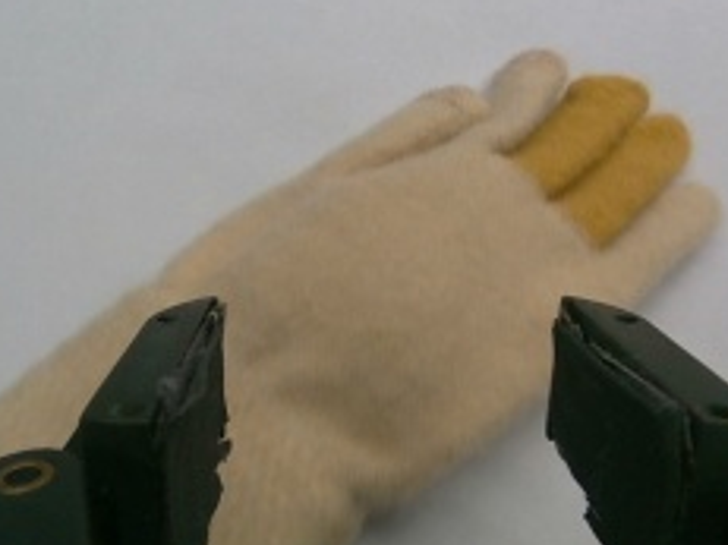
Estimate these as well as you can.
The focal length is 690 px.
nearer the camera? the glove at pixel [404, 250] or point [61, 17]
The glove at pixel [404, 250]

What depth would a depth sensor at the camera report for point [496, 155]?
17.7 centimeters

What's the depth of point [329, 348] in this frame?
14.0 centimeters

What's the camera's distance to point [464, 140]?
18.1 centimeters

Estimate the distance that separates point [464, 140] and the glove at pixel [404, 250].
4.5 centimeters

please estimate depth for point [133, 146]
20.0 centimeters

